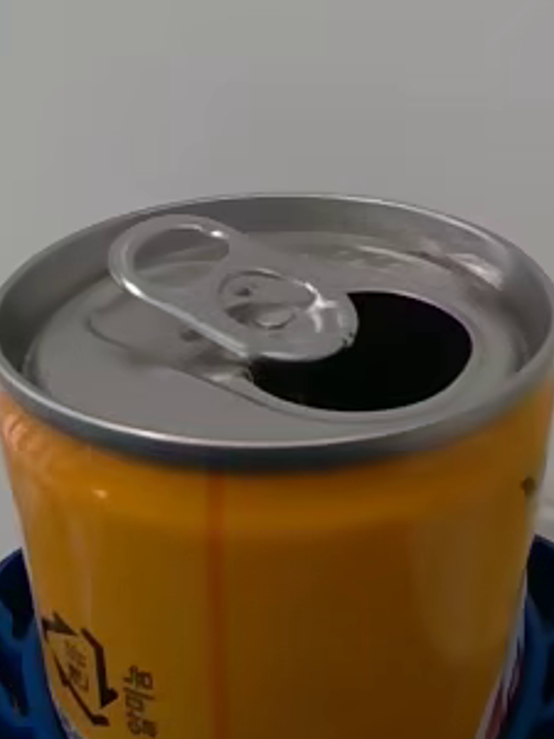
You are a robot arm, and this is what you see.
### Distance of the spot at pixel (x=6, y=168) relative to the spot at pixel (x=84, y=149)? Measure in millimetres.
52 mm

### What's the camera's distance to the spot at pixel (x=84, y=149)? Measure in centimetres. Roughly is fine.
43 cm

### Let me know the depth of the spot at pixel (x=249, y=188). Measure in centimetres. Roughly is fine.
40 cm

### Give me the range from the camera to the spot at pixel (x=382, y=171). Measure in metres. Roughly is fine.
0.36 m

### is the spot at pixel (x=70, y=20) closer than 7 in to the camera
nope

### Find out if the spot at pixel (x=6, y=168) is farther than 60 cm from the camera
nope

